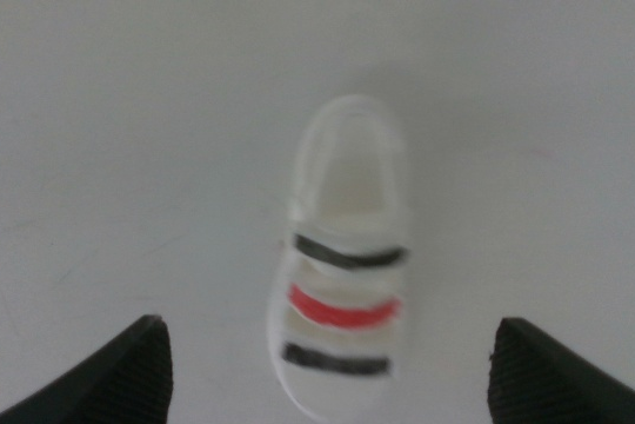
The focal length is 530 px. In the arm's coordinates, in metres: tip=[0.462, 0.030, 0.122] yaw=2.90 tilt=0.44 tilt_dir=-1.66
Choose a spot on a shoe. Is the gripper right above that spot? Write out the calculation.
Shoe: pixel (340, 254)
Going straight down, the gripper lands at: (335, 311)
Gap right in the image: about 0.002 m
Gap up in the image: about 0.022 m
Image right, in the arm's axes = (cos(yaw), sin(yaw)) = (cos(2.90), sin(2.90)) = (-0.971, 0.239)
Image up, in the arm's axes = (-sin(yaw), cos(yaw)) = (-0.239, -0.971)
Move = gap right * image right + gap up * image up = 0.002 * (-0.971, 0.239) + 0.022 * (-0.239, -0.971) = (-0.007, -0.021) m
Goal = tip + move = (0.462, 0.030) + (-0.007, -0.021) = (0.455, 0.009) m
Length of the move = sqrt((-0.007)^2 + (-0.021)^2) = 0.022 m
Lined up (within 0.02 m)? 0.022 >= 0.02, so no
